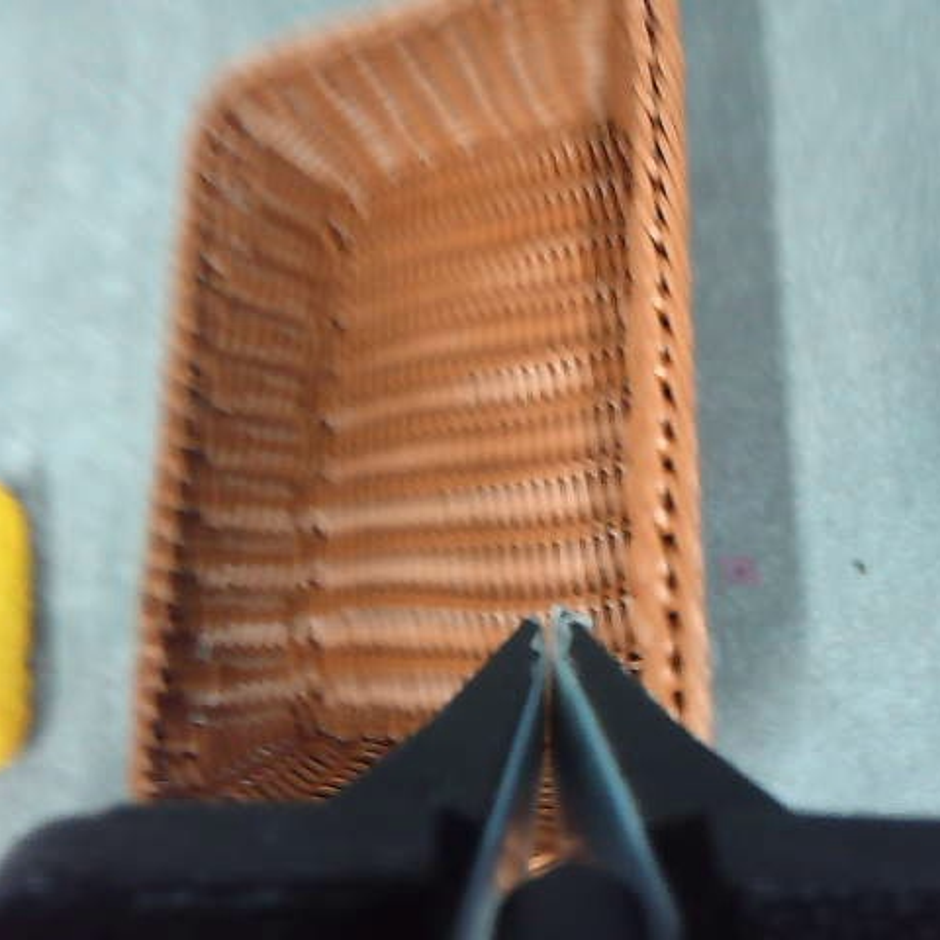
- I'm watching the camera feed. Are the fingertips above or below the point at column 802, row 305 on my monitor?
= below
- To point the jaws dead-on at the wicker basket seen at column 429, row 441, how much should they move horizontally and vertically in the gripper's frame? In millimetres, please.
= left: 48, then down: 37
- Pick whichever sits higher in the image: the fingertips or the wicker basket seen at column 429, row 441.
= the wicker basket seen at column 429, row 441
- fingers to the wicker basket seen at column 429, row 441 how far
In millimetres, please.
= 204
